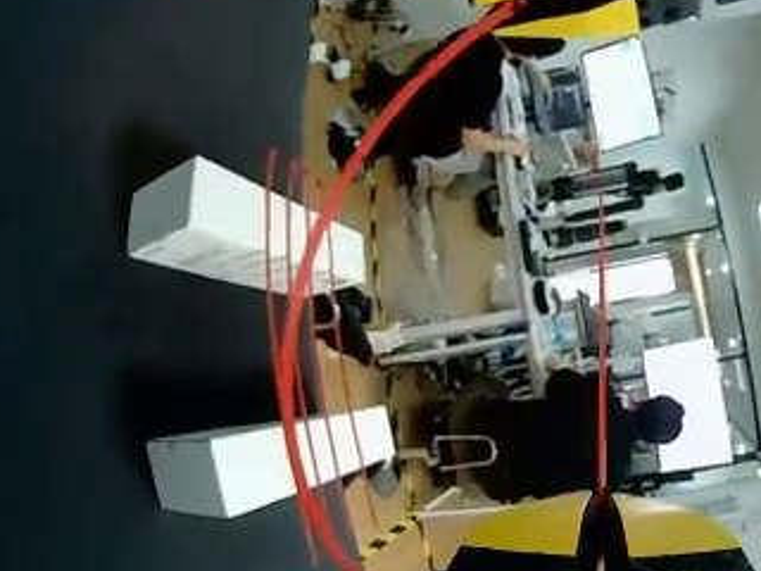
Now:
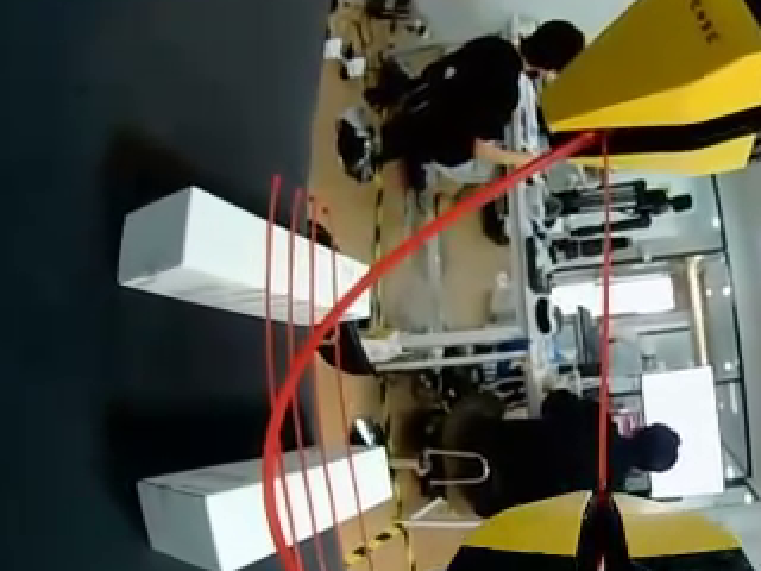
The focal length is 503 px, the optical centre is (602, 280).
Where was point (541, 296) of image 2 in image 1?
[537, 278]
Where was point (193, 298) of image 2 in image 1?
[198, 268]
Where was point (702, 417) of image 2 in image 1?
[706, 389]
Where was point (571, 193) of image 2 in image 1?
[564, 180]
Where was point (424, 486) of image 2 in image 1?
[435, 475]
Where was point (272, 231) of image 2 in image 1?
[270, 199]
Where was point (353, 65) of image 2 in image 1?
[338, 67]
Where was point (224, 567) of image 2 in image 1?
[230, 511]
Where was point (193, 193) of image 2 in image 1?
[197, 162]
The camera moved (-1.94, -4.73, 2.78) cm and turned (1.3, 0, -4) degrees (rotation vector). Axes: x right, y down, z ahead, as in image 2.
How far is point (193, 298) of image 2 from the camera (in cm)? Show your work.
Same point in image 1: (198, 268)
Lens distortion: too large to triangulate
Depth by eye ~ 35.3 cm
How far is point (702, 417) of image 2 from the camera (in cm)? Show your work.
Same point in image 1: (706, 389)
Lens distortion: small
Corrected for the turn = (706, 389) rotated by (-1.3, 0, 4) degrees = (698, 408)
Disparity in y = 408 - 417 = -9 px, too small to triangulate
Depth by eye ~ 223.5 cm
